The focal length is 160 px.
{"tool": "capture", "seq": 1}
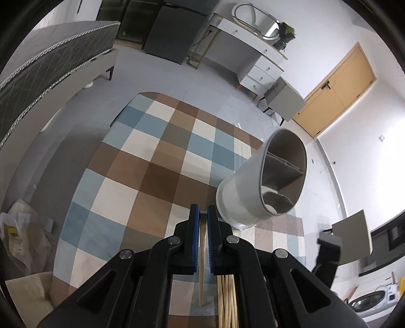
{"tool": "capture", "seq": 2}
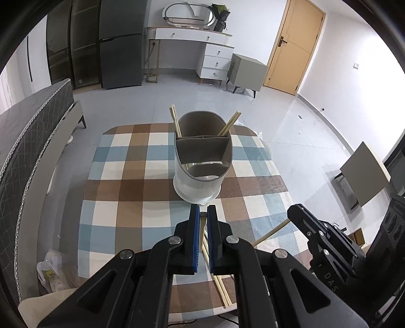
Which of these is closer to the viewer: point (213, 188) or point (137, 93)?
Point (213, 188)
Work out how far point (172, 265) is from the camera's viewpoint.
60mm
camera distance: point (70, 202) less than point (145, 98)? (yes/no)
Yes
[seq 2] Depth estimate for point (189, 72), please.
1929mm
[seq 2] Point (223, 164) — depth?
299mm
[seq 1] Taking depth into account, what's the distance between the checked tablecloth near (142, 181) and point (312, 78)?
2706mm
